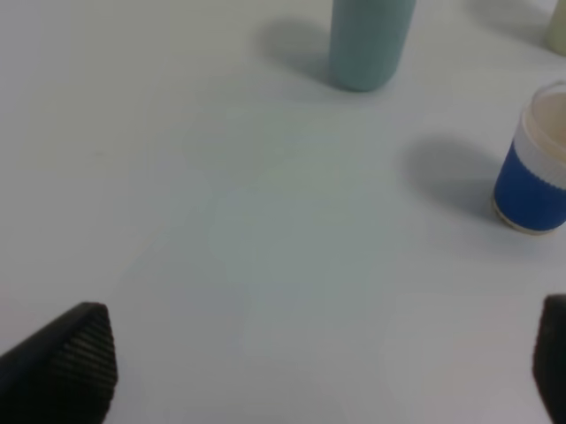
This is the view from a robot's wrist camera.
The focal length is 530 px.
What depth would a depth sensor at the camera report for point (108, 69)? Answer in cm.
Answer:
Point (108, 69) lies at roughly 46.7 cm from the camera.
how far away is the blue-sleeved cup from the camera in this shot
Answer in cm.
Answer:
The distance between the camera and the blue-sleeved cup comes out to 32.0 cm.
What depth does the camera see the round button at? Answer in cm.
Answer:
This image doesn't seem to have a round button in it.
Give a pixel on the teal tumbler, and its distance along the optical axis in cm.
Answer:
(367, 40), 40.8 cm
